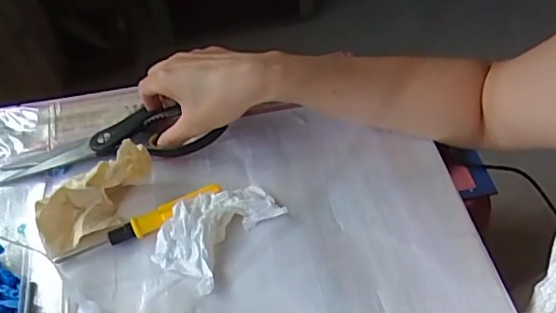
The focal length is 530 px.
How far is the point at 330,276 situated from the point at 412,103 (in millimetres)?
183

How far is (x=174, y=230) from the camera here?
0.437 m

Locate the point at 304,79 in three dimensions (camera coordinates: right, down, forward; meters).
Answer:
(0.023, -0.067, 0.462)

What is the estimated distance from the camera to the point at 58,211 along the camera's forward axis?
0.455 m

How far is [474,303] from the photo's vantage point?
392 mm

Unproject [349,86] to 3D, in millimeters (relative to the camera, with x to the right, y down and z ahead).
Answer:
(64, -63, 477)

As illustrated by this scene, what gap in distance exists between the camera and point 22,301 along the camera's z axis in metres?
0.410

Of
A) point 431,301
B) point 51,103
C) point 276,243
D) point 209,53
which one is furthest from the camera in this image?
point 51,103

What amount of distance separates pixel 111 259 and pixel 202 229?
8.4 centimetres

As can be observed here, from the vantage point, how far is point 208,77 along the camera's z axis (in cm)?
46.4

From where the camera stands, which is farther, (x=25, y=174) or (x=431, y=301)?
(x=25, y=174)

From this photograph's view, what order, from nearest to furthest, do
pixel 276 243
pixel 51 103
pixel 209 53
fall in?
pixel 276 243 → pixel 209 53 → pixel 51 103

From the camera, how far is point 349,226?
44.4cm

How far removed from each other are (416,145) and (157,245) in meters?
0.252

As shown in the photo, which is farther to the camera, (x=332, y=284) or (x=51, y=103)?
(x=51, y=103)

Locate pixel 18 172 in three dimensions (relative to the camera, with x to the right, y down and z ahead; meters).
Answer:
(-0.251, 0.016, 0.513)

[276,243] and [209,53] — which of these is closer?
[276,243]

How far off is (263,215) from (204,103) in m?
0.113

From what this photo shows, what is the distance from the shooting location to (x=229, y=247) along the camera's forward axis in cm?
44.3

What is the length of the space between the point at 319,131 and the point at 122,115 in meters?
0.209

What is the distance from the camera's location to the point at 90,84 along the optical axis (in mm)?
1996

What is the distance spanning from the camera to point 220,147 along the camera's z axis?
0.517m

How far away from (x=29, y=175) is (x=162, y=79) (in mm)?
163
